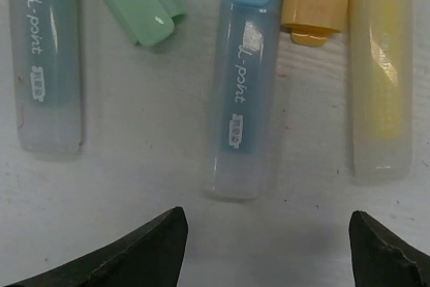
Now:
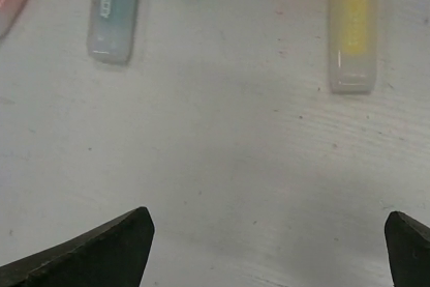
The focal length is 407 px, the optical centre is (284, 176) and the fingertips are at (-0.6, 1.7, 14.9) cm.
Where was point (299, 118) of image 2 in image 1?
[314, 208]
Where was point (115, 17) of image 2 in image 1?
[53, 99]
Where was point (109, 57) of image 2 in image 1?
[53, 150]
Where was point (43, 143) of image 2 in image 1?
out of view
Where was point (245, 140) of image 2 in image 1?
[249, 237]
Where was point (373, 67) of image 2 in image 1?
[407, 146]
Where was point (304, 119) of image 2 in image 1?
[321, 209]
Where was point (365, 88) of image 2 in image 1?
[398, 174]
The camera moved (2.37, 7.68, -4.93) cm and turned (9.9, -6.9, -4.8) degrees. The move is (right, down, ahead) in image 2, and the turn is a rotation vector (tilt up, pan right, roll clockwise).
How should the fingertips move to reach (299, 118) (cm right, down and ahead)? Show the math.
In image 1: (314, 208)
Lens distortion: small
With the camera's turn undone = (314, 208) rotated by (-9.9, 6.9, 4.8) degrees = (360, 286)
Parallax in y = 286 − 118 = 168 px
Pixels from centre = 286 − 176 = 110 px
Depth = (focal length × move down − pixels from centre × move ahead) ÷ parallax = (407 × 7.68 − 110 × (-4.93)) ÷ 168 = (3125.76 − (-542.3)) ÷ 168 = 3668.06 ÷ 168 = 21.8 cm
Right of the camera = (x − centre x) × depth ÷ focal length = (299 − 284) × 21.8 ÷ 407 = 0.8 cm
Down from the camera = (y − centre y) × depth ÷ focal length = (118 − 176) × 21.8 ÷ 407 = -3.1 cm
From the fingertips = (right, down, depth) − fingertips = (0.8, -3.1, 21.8) − (-0.6, 1.7, 14.9) = (1.4, -4.8, 6.9) cm
Between the fingers? no
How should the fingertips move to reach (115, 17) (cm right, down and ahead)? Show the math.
In image 1: (53, 99)
Lens distortion: small
With the camera's turn undone = (53, 99) rotated by (-9.9, 6.9, 4.8) degrees = (122, 157)
Parallax in y = 157 − 17 = 140 px
Pixels from centre = 157 − 176 = -19 px
Depth = (focal length × move down − pixels from centre × move ahead) ÷ parallax = (407 × 7.68 − (-19) × (-4.93)) ÷ 140 = (3125.76 − 93.67) ÷ 140 = 3032.09 ÷ 140 = 21.7 cm
Right of the camera ≈ -9.1 cm
Down from the camera ≈ -8.6 cm
From the fingertips = (right, down, depth) − fingertips = (-9.1, -8.6, 21.7) − (-0.6, 1.7, 14.9) = (-8.5, -10.3, 6.8) cm
Between the fingers? no
